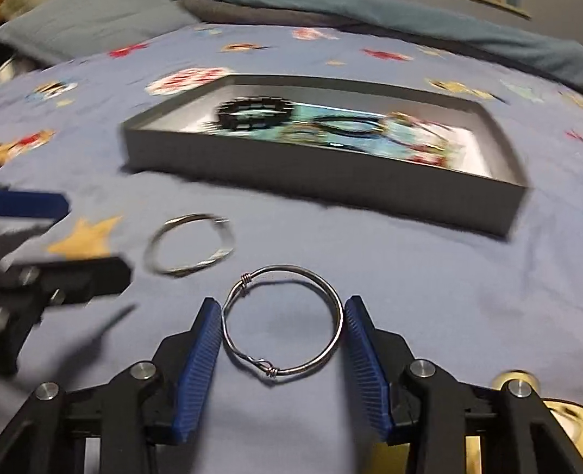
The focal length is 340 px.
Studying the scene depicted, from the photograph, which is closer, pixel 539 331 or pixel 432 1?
pixel 539 331

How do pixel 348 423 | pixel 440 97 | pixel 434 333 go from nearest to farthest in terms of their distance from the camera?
pixel 348 423 → pixel 434 333 → pixel 440 97

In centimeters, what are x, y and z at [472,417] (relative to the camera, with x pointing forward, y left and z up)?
(6.4, -4.4, -4.4)

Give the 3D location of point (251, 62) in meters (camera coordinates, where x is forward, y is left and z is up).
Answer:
(0.560, 0.073, 0.323)

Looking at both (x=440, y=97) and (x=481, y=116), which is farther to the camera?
(x=440, y=97)

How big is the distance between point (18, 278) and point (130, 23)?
1094 mm

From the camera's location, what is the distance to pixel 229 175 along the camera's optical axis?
21.7cm

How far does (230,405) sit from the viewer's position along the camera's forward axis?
0.352 ft

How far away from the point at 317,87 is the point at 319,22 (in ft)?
2.968

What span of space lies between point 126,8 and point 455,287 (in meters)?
1.244

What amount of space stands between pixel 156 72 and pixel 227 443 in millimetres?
591

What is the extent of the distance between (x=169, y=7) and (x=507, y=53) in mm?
1261

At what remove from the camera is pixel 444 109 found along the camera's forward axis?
1.017 feet

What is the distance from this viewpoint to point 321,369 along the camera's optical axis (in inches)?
4.60

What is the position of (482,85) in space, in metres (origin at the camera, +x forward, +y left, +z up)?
(0.544, -0.389, 0.301)

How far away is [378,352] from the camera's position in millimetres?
88

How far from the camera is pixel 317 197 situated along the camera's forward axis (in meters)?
0.204

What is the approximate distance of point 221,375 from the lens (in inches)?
4.54

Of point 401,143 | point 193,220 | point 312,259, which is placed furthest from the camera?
point 401,143

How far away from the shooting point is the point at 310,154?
0.189 meters

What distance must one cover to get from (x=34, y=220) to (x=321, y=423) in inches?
7.89

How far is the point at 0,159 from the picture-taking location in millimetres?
264
